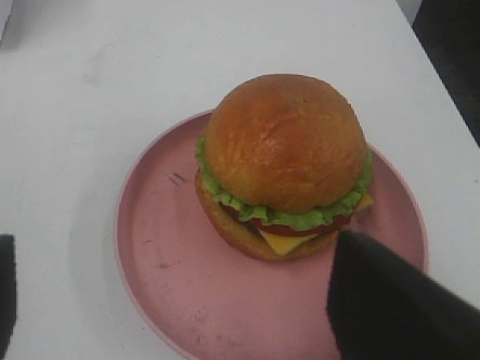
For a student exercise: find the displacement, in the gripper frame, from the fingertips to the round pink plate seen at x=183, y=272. The displacement from the fingertips to the round pink plate seen at x=183, y=272 in the end-effector frame is 12 millimeters right, 144 millimeters down and 201 millimeters forward.
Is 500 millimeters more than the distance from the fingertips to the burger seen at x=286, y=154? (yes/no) Yes.
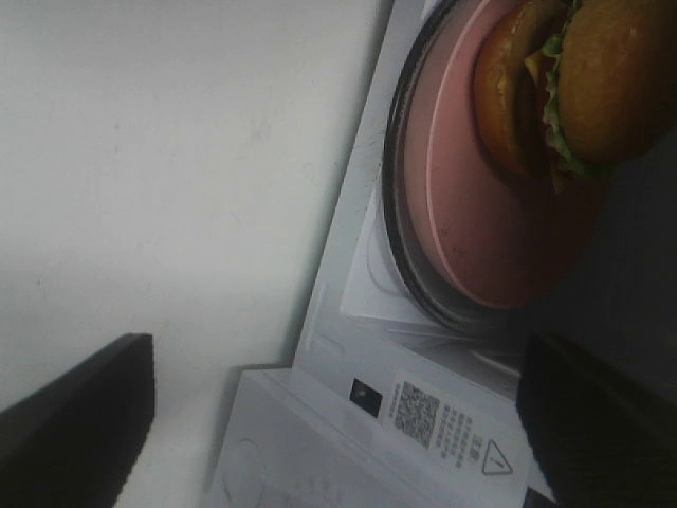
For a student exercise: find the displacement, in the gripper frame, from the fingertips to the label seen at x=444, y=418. The displacement from the fingertips to the label seen at x=444, y=418 in the end-effector frame is 42 millimeters right, 66 millimeters down and 61 millimeters forward.
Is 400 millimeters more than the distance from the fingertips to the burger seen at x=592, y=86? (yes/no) Yes.
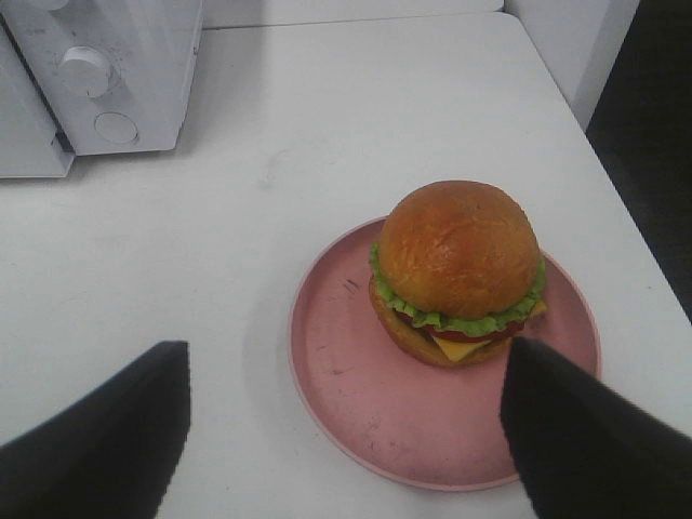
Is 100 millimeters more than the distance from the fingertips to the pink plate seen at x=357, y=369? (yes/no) No.
